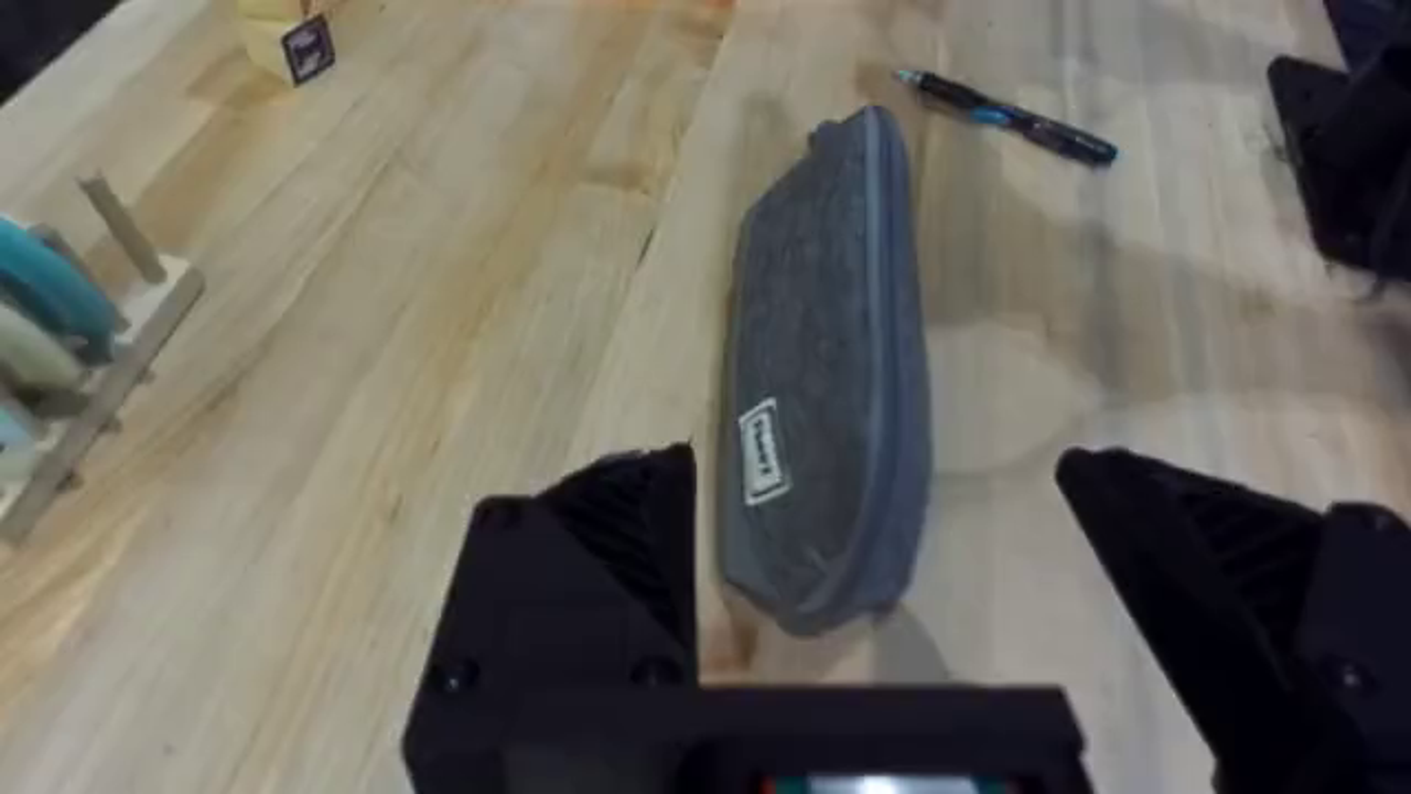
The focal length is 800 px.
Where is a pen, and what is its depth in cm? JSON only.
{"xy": [1054, 135], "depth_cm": 49.0}
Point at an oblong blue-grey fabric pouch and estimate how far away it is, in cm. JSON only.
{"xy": [825, 422], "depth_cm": 27.0}
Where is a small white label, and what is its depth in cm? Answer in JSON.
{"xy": [761, 444], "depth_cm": 29.3}
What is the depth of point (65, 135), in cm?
38.4
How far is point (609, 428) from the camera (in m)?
0.342
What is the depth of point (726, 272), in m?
0.399
